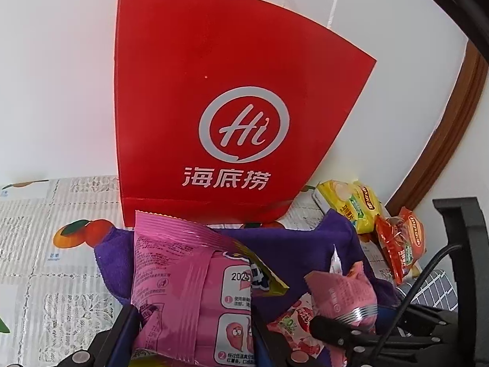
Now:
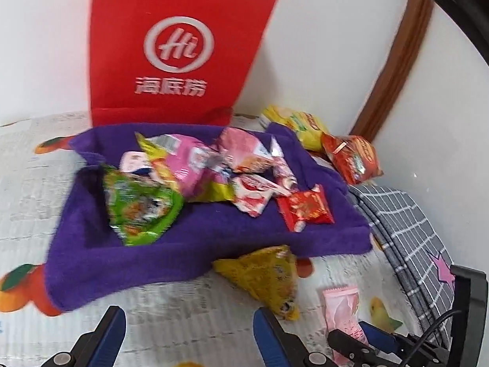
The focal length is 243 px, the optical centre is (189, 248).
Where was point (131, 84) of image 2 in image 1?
[177, 175]
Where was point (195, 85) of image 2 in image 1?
[257, 178]
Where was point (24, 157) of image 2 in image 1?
[42, 249]
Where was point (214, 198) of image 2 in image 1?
hidden
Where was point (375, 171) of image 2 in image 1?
[421, 253]
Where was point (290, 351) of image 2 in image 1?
on the gripper
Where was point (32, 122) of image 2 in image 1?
[49, 186]
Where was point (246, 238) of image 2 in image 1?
out of view
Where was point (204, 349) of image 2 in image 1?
out of view
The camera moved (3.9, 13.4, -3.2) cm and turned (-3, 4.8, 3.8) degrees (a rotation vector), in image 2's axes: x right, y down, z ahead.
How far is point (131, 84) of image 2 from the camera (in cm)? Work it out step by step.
Same point in image 1: (177, 175)
Lens distortion: too large to triangulate
Depth by eye: about 26.1 cm
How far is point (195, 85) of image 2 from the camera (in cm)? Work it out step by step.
Same point in image 1: (257, 178)
Lens distortion: too large to triangulate
Depth by eye: about 28.1 cm
